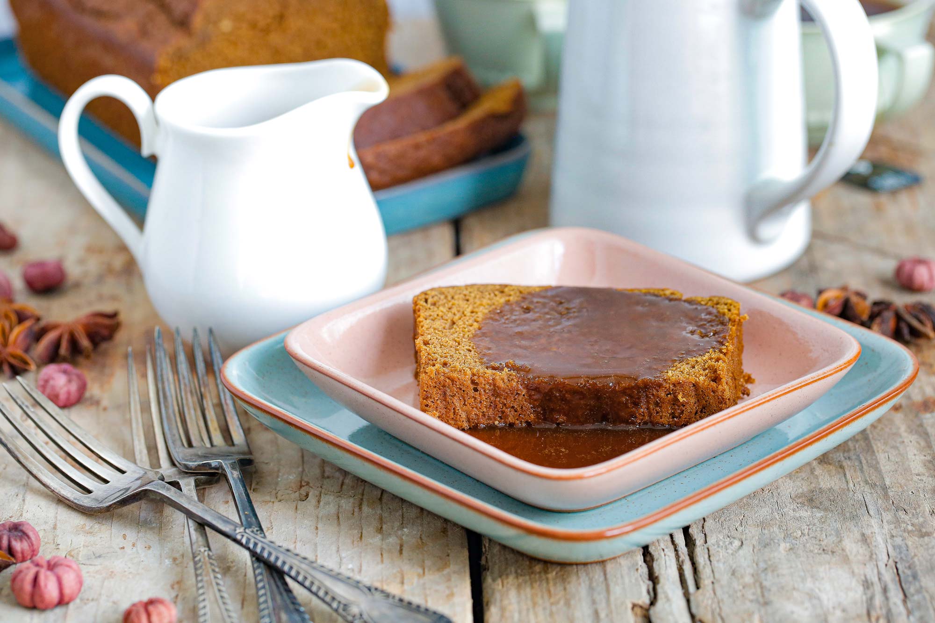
Tell me the distance from the viewpoint to the vintage fork at [186, 488]. In m, please. Answer: 0.409 metres
Tell me the distance from the viewpoint to the white ceramic pitcher at [247, 194]. In m, please. Answer: 0.457 metres
Tell me the distance from the viewpoint to the teal square plate. In m, please. Answer: 0.374 metres
Tell me the distance from the viewpoint to the star anise pod at [75, 336]. In m, please. Answer: 0.494 metres
Tell me the distance from the viewpoint to pixel [334, 196]. In m, please. Answer: 0.472 metres
